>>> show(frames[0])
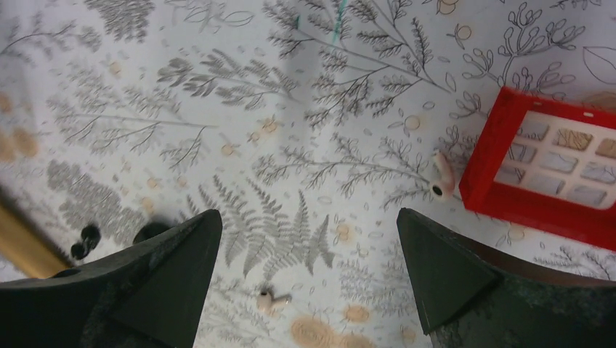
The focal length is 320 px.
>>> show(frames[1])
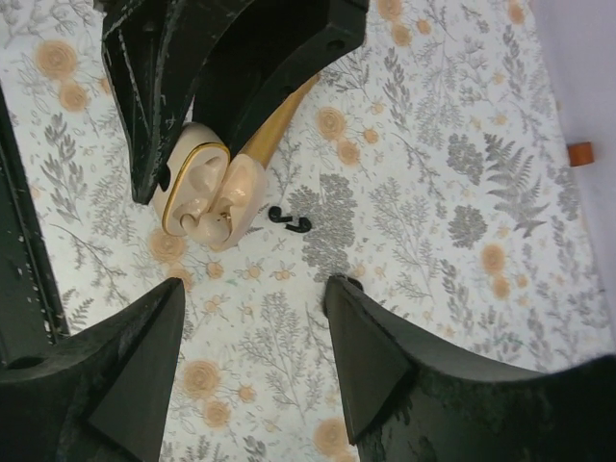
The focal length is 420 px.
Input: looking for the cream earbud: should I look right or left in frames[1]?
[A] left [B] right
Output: [A] left
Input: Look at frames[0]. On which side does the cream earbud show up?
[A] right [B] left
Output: [A] right
